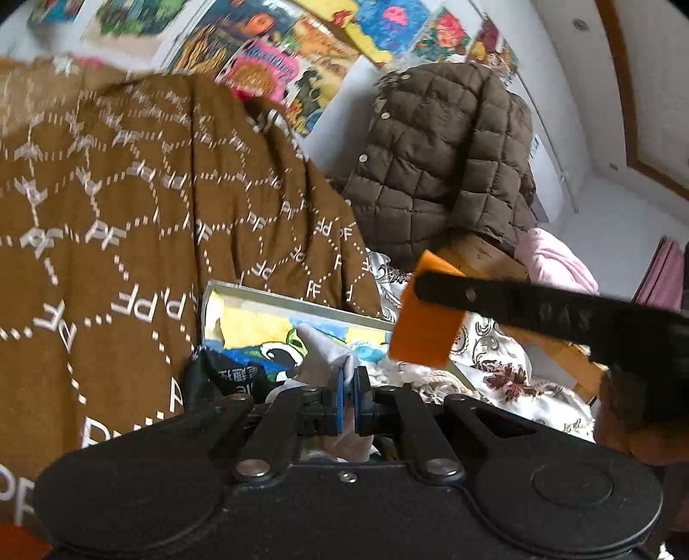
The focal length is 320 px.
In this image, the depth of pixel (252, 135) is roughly 53 centimeters.
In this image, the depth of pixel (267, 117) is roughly 56 centimeters.
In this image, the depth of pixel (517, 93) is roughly 132 centimeters.
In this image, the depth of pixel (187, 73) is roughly 49 centimeters.
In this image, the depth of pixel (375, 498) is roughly 5 centimeters.
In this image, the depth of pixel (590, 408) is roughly 46 centimeters.
